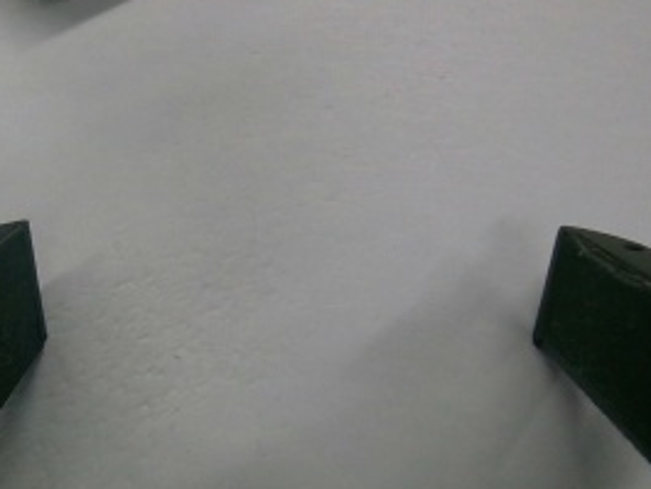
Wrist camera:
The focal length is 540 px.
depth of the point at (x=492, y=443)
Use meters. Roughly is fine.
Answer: Roughly 0.10m.
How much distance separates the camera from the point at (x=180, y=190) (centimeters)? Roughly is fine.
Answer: 11cm, roughly.
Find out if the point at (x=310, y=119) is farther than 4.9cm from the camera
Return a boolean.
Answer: True
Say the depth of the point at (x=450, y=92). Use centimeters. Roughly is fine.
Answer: The camera is 13cm from the point at (x=450, y=92).
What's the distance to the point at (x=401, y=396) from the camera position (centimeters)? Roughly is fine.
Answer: The camera is 10cm from the point at (x=401, y=396).
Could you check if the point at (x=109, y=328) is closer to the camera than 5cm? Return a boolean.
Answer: False
